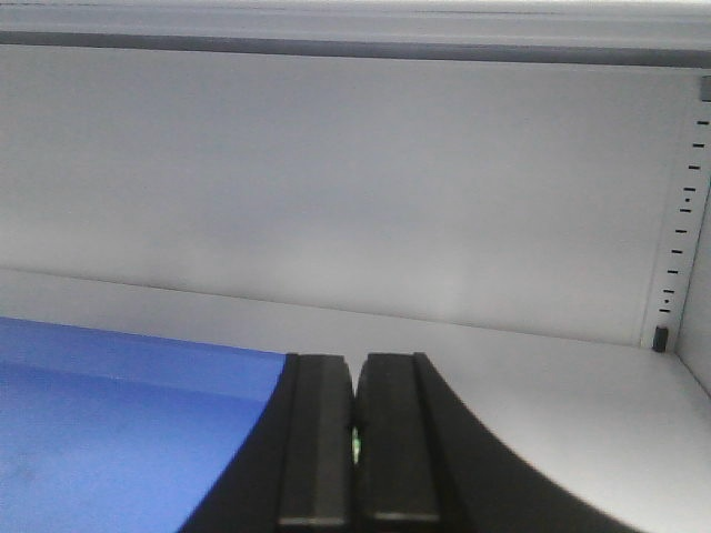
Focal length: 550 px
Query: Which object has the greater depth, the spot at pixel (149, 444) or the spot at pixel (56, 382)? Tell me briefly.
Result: The spot at pixel (56, 382), I'd say.
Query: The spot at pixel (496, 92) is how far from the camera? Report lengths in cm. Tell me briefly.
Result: About 51.9 cm from the camera.
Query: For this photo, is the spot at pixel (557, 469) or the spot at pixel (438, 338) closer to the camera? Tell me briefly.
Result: The spot at pixel (557, 469) is closer to the camera.
